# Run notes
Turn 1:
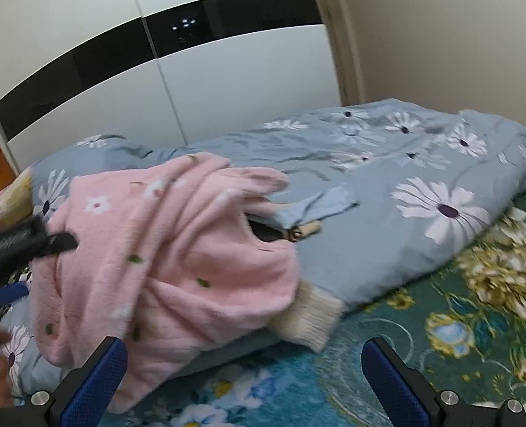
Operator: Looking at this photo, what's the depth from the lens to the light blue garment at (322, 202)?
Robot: In camera coordinates, the light blue garment at (322, 202) has a depth of 54.8 centimetres.
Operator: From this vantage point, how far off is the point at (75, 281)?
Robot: The point at (75, 281) lies at roughly 21.3 centimetres from the camera.
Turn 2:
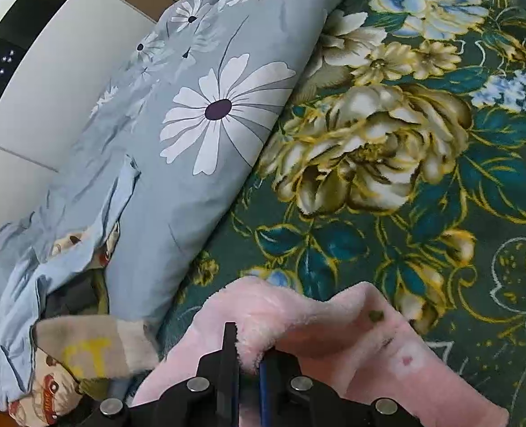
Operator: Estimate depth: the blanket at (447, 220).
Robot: The blanket at (447, 220) sits 18.9 centimetres from the camera.
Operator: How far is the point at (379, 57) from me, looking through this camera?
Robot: The camera's distance to the point at (379, 57) comes out to 28.6 centimetres.
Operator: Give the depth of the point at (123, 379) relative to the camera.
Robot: Measured from the camera, the point at (123, 379) is 31.6 centimetres away.
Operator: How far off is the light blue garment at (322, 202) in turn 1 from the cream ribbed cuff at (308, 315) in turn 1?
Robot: Straight-line distance, the cream ribbed cuff at (308, 315) in turn 1 to the light blue garment at (322, 202) in turn 1: 26.8 centimetres.
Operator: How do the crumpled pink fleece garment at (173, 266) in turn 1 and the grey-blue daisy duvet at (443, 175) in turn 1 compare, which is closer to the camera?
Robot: Of the crumpled pink fleece garment at (173, 266) in turn 1 and the grey-blue daisy duvet at (443, 175) in turn 1, nearest the camera position is the crumpled pink fleece garment.
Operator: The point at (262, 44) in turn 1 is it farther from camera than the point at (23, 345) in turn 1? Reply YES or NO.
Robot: YES
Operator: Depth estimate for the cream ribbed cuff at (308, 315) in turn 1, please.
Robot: The estimated depth of the cream ribbed cuff at (308, 315) in turn 1 from the camera is 33.5 centimetres.
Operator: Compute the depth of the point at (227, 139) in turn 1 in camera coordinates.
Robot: The camera sees the point at (227, 139) in turn 1 at a depth of 117.2 centimetres.
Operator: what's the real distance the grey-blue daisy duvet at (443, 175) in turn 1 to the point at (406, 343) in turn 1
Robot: distance from the grey-blue daisy duvet at (443, 175) in turn 1 to the point at (406, 343) in turn 1 is roughly 39.5 centimetres
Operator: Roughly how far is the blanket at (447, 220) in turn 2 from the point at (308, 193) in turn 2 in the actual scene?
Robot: The vector from the blanket at (447, 220) in turn 2 to the point at (308, 193) in turn 2 has a length of 13.7 centimetres.
